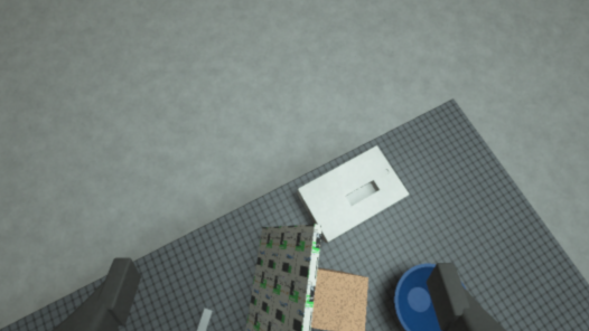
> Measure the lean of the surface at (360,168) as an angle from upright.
90°
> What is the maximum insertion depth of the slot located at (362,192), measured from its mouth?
1 inch
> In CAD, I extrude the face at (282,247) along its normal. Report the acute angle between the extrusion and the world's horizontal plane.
20°
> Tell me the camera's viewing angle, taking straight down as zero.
14°
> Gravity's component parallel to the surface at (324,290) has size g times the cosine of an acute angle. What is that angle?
90°
